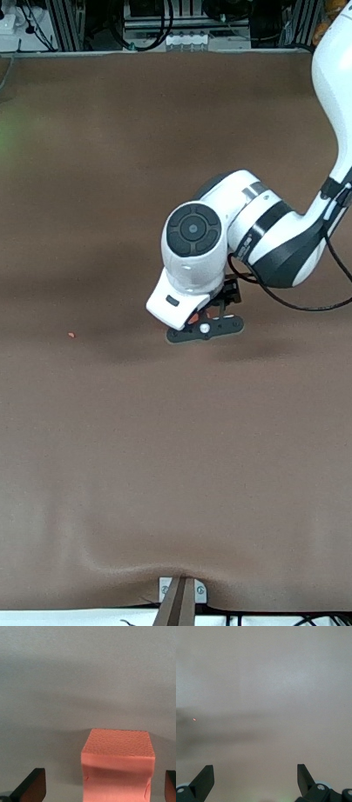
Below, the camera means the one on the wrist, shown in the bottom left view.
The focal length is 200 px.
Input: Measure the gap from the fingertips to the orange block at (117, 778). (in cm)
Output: 1.0 cm
